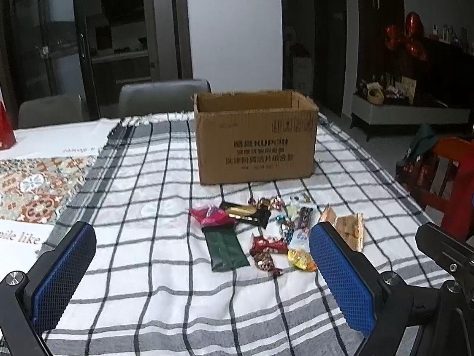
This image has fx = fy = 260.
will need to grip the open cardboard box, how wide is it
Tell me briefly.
Probably around 9.0 in.
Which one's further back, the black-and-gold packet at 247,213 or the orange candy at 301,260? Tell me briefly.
The black-and-gold packet is further away.
